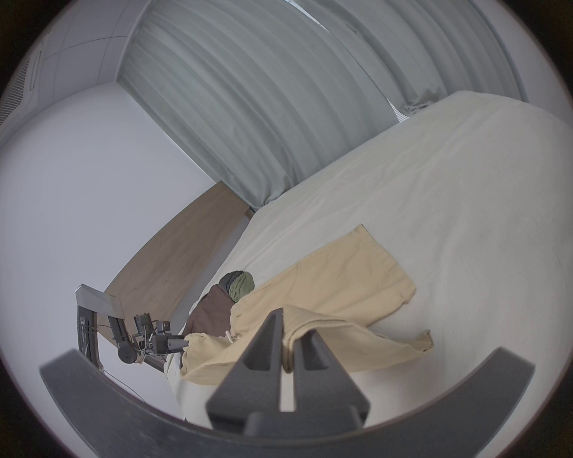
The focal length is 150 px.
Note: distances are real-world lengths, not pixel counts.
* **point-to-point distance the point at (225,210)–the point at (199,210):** 232 millimeters.
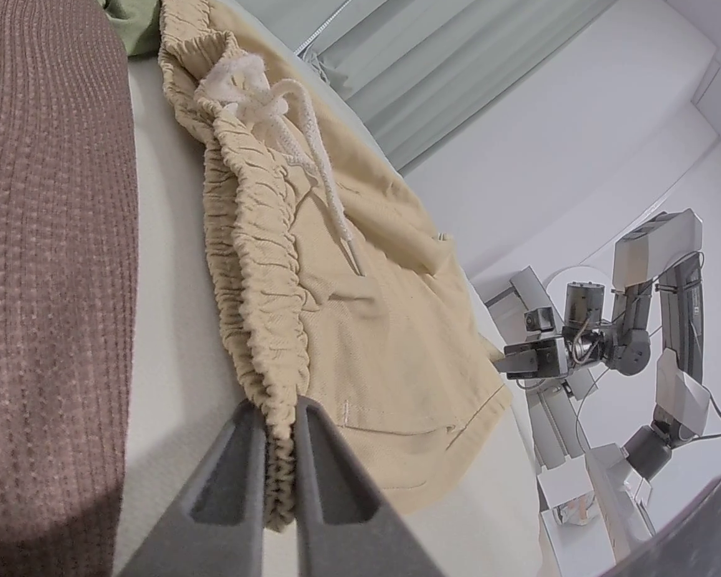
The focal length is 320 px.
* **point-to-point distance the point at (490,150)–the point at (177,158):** 2456 millimeters.
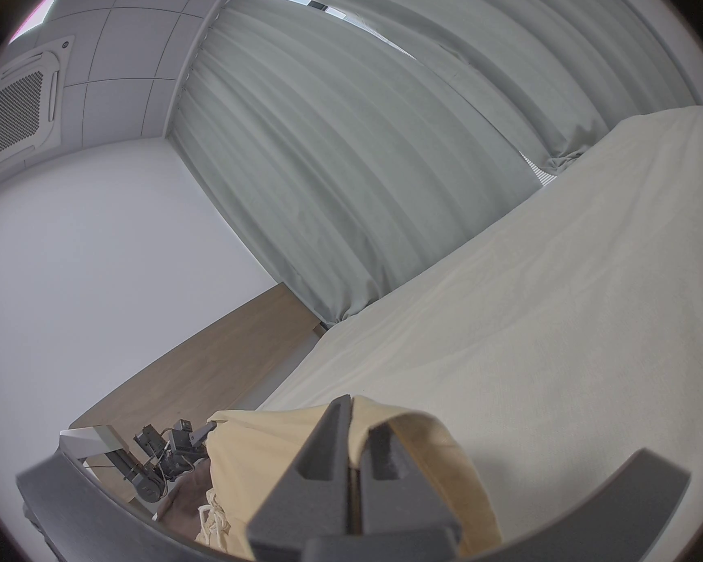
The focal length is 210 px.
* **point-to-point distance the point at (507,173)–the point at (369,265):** 777 millimeters.
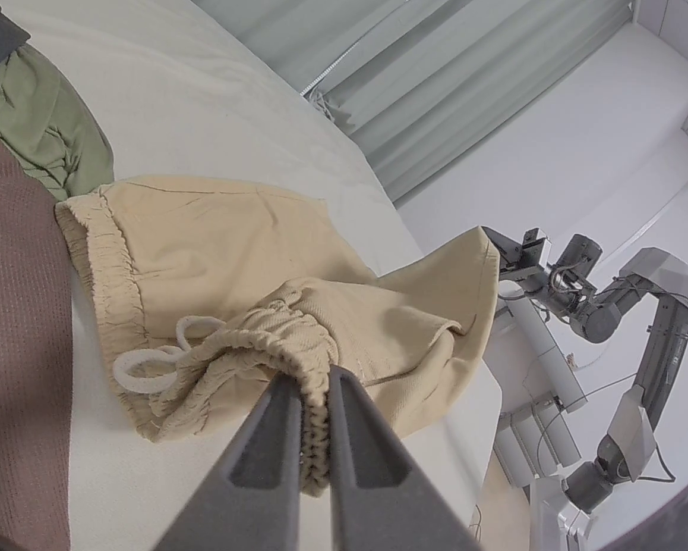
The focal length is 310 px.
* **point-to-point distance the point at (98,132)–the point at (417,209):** 2331 millimeters.
